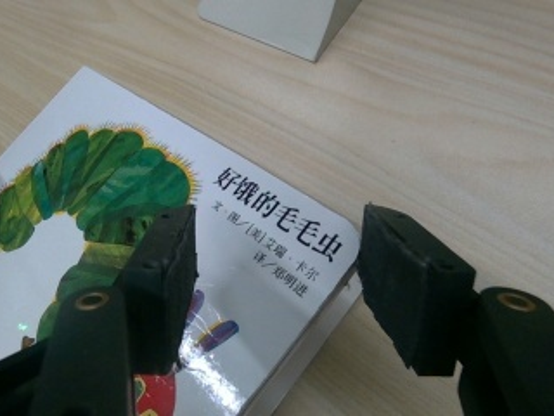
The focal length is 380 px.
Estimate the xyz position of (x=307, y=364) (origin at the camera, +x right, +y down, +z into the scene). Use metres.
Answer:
(0.011, 0.060, 0.145)

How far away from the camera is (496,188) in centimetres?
15.5

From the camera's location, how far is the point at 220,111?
0.622 ft

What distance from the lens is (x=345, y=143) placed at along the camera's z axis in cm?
17.2

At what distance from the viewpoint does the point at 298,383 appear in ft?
0.469

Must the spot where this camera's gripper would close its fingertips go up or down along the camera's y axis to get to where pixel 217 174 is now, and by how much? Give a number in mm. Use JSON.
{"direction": "up", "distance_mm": 22}

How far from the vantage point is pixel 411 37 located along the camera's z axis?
185mm

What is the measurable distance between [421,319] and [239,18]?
0.191 metres

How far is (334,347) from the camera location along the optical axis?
145 mm

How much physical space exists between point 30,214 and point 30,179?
0.021 m

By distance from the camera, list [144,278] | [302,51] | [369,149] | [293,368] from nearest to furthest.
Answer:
[144,278] < [293,368] < [369,149] < [302,51]

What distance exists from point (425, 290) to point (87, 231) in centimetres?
15.2

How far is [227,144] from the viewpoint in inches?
7.18

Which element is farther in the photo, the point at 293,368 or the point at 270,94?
the point at 270,94

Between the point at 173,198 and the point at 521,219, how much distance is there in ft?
0.459

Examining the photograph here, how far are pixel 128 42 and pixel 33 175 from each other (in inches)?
3.77

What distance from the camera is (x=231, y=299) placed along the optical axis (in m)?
0.127

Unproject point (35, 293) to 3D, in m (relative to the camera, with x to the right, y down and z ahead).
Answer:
(-0.110, 0.039, 0.162)

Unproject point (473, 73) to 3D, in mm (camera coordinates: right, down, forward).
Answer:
(86, -59, 173)

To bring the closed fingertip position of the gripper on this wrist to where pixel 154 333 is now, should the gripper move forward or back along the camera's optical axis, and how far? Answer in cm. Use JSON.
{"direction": "back", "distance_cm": 4.2}

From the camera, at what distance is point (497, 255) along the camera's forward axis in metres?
0.147

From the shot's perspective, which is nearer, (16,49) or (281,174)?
(281,174)

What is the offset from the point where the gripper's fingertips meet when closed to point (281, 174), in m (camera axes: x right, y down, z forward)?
(0.002, -0.022, 0.060)

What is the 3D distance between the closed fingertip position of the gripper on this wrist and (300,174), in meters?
0.063

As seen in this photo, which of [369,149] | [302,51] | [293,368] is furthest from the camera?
[302,51]

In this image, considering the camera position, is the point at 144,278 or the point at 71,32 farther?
the point at 71,32

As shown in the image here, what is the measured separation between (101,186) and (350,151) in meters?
0.120
